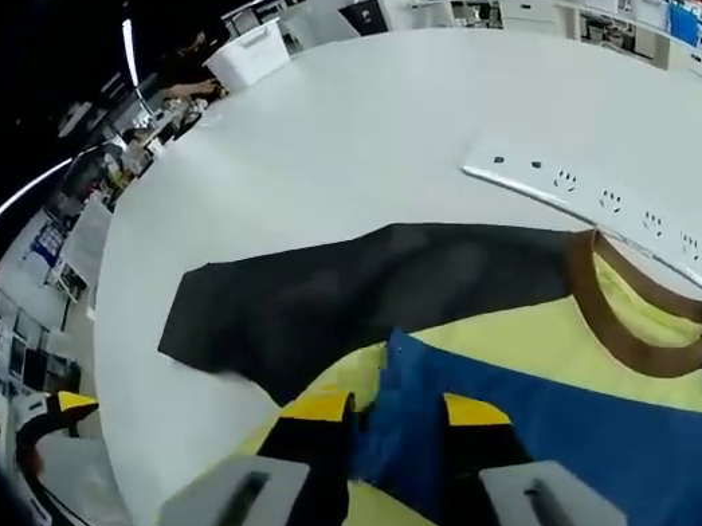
1. What's the z-distance of point (624, 266) from the camera? No need to be exact. Tell me briefly.
12 centimeters or so.
2. In the actual world, point (253, 415) is how far from point (624, 266)? No need to be exact. Tell me briefly.
approx 28 centimeters
3. Tell me how far into the scene point (265, 405) sits, measured from the camera. No need to be exact. Tell me briefly.
18 centimeters, roughly.
